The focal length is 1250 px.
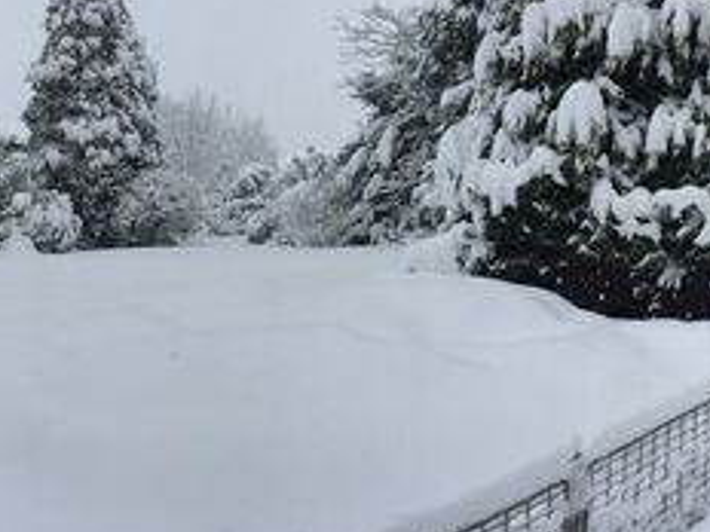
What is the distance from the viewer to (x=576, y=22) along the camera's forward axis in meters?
10.3

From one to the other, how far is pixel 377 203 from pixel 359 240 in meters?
0.73

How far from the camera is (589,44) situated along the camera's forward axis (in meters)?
10.4

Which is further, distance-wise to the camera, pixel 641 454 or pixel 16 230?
pixel 16 230

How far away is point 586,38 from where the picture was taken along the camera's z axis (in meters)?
10.3

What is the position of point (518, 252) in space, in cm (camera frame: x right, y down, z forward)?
(138, -13, 1105)

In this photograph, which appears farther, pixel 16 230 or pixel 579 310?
pixel 16 230

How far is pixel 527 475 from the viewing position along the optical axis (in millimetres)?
4766

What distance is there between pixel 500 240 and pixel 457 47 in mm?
5190

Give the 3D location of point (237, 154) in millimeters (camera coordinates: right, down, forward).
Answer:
(-3893, -3655, 40551)

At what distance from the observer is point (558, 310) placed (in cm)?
968

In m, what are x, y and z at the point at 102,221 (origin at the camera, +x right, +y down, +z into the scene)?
(-5.30, -0.93, 25.79)

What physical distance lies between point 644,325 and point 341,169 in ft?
35.8

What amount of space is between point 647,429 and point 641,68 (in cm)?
528

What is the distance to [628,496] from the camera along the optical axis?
5.81 metres

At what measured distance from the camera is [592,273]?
1071cm

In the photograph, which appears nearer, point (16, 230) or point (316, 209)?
point (316, 209)

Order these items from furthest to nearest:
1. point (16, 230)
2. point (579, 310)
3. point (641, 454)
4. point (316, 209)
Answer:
point (16, 230) > point (316, 209) > point (579, 310) > point (641, 454)

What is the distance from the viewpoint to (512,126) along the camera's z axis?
423 inches

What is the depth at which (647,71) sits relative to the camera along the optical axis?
10.6m

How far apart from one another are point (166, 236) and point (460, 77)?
12.2m

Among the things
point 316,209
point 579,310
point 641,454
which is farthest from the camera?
point 316,209

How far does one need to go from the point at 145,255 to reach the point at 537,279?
6.10 m
